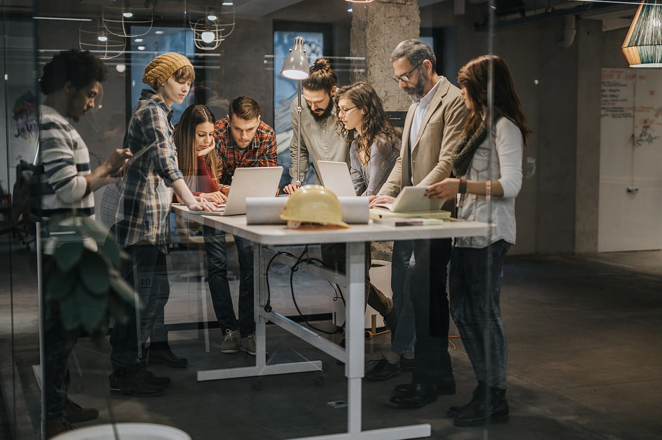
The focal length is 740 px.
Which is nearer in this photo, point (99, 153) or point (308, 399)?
point (99, 153)

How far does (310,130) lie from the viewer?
10.5 feet

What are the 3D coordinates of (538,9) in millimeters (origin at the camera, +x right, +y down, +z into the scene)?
(1813, -1840, 6430)

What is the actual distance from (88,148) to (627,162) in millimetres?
3824

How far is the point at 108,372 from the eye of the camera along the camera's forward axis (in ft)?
9.16

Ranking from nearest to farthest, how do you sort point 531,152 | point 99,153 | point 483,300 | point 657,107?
point 99,153
point 483,300
point 657,107
point 531,152

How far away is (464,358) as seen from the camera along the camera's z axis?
315 cm

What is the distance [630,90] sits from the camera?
488 centimetres

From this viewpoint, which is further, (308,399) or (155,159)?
(308,399)

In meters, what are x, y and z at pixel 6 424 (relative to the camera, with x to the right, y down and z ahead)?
(-1.28, 0.81, 2.91)

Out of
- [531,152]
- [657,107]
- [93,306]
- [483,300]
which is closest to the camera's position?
[93,306]

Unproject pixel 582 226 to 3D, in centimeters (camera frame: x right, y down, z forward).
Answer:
(206, 5, 602)

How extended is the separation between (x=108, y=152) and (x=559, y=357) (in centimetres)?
286

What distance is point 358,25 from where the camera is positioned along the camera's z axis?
10.3 ft

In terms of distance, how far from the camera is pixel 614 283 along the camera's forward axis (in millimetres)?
5117

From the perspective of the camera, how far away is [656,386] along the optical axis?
12.0 feet

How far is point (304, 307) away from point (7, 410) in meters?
1.51

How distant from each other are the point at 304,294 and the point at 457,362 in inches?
38.5

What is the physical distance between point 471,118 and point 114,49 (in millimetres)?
1406

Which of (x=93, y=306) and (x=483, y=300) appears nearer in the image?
(x=93, y=306)

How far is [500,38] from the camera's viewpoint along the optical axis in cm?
706

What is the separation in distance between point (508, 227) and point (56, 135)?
179cm

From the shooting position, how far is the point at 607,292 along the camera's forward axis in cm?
523
